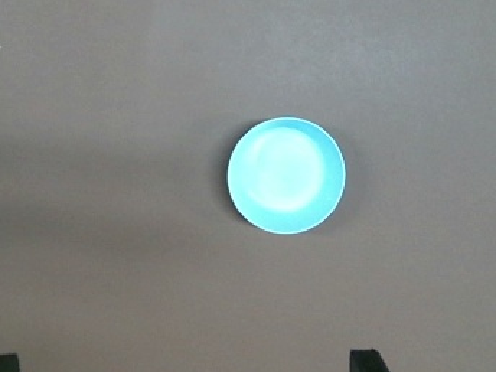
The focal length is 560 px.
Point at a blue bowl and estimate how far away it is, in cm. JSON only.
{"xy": [287, 173], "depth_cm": 60.6}
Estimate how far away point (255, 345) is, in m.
0.64
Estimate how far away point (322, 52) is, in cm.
59.8
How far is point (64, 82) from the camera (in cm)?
60.4
